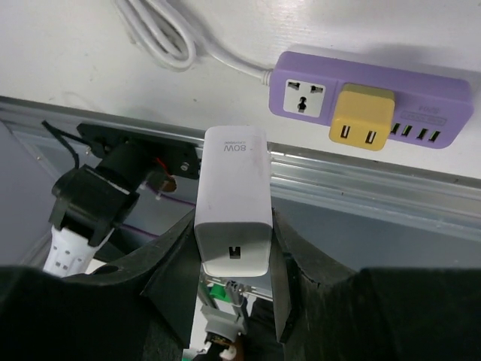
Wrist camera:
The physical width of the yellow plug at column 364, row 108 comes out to 1.5 inches.
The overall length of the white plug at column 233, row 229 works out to 2.8 inches.
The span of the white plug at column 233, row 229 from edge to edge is 1.2 inches.
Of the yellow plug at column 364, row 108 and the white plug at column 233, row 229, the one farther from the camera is the yellow plug.
